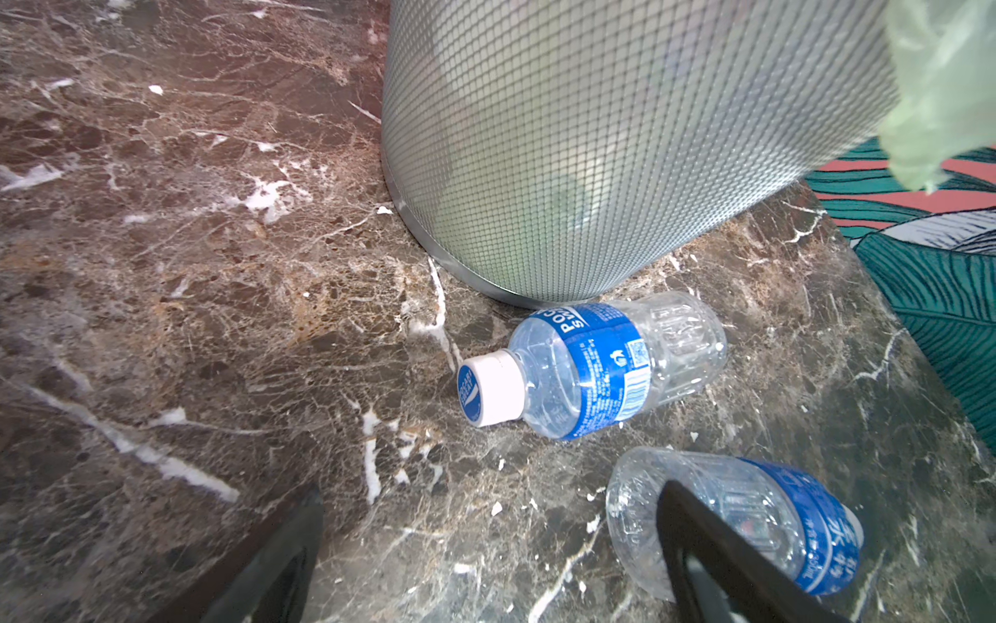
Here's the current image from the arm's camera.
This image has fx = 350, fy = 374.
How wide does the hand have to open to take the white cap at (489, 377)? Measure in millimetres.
33 mm
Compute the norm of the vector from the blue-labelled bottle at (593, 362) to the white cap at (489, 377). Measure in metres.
0.048 m
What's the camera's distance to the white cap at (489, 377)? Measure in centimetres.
15.6 cm
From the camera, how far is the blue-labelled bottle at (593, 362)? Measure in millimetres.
161 mm
